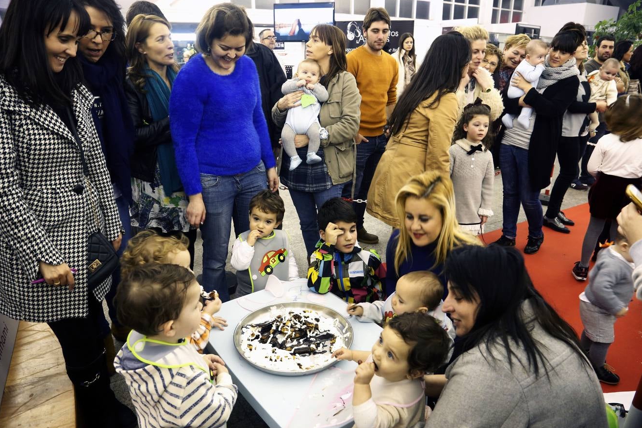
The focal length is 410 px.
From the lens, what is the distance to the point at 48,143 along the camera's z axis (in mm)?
1389

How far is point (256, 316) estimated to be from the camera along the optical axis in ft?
5.63

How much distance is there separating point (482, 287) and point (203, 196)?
1.60 m

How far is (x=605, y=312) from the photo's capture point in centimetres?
208

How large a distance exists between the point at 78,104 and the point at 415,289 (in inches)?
57.6

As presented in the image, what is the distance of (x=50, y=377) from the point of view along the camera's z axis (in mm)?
2049

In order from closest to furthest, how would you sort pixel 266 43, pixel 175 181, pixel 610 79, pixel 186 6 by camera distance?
1. pixel 175 181
2. pixel 610 79
3. pixel 266 43
4. pixel 186 6

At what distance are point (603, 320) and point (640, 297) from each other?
1.13 metres

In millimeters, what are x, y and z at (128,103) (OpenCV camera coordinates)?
(-986, -567, 2115)

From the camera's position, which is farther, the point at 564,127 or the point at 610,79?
the point at 610,79

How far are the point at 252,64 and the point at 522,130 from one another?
7.43 ft

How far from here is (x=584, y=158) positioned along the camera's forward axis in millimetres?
5663

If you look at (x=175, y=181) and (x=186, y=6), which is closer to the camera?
(x=175, y=181)

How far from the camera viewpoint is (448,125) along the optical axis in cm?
241

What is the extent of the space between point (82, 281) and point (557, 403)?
157 centimetres

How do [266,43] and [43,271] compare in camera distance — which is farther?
[266,43]

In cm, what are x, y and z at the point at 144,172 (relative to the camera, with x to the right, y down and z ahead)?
(-96, -22, 225)

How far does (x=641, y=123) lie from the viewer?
2.85 meters

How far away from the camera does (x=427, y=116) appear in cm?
245

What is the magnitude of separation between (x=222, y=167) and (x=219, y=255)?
0.53 metres

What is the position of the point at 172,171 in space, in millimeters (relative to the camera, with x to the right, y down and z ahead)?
(-823, -237, 2281)

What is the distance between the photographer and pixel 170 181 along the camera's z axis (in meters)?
2.28

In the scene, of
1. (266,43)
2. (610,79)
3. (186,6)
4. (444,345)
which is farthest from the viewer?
(186,6)
